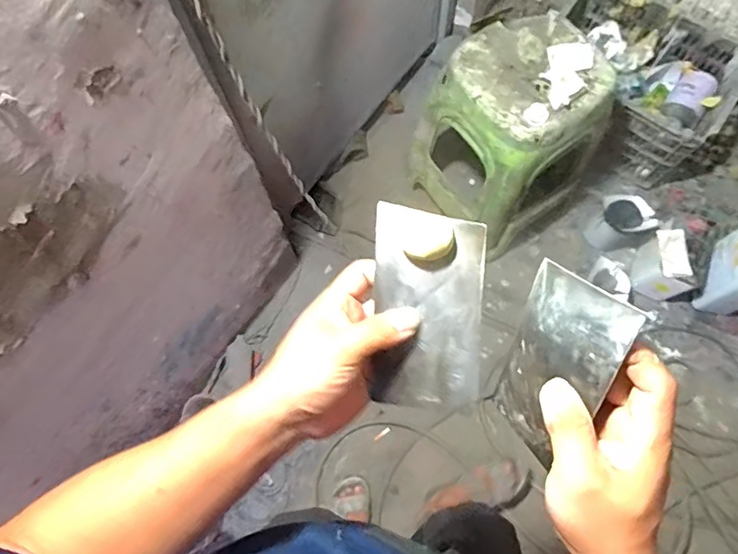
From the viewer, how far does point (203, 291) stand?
1.104m

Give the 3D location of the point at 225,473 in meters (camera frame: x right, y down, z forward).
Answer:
(-0.095, 0.131, 0.352)

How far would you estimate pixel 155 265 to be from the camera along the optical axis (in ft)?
2.822

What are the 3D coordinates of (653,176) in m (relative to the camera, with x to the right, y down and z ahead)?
(0.794, -0.280, 1.479)

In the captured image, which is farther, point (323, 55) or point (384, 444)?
point (384, 444)

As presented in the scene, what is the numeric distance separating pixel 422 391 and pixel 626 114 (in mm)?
1259

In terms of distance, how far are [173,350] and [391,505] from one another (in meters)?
0.640

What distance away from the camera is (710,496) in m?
1.312

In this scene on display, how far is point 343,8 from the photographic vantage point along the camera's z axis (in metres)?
1.091

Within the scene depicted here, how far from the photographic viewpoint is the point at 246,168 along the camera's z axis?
2.975 ft

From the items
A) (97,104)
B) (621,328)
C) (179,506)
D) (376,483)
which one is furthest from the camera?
(376,483)

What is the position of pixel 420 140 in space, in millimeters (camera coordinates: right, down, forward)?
(137, -362, 1406)

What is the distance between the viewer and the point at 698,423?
4.482ft

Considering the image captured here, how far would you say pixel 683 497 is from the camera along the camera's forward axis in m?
1.259

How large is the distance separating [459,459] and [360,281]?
106.5 cm

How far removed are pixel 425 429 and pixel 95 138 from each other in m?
1.037

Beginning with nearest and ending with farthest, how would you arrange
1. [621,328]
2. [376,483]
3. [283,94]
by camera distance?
[621,328] < [283,94] < [376,483]

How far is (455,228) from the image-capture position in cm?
34.5

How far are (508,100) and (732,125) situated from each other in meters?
0.973

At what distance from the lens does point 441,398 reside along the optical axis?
359 mm

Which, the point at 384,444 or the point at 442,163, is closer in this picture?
the point at 384,444

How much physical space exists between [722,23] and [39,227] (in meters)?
1.674
